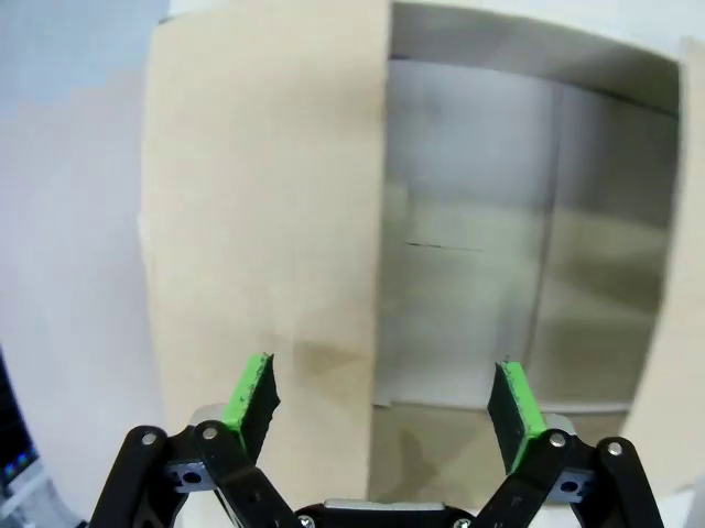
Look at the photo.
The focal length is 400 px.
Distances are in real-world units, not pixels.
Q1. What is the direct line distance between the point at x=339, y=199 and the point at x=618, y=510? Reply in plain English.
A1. About 13.6 centimetres apart.

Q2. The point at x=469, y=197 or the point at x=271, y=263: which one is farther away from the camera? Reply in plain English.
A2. The point at x=469, y=197 is farther.

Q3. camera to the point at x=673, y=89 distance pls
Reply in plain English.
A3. It's 20.7 centimetres away.

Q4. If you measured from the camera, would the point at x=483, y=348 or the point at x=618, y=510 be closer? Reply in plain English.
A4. Closer: the point at x=618, y=510

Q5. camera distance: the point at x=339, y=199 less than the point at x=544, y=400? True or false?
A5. True

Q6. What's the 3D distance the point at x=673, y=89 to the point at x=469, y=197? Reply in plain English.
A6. Estimated: 19.2 centimetres.

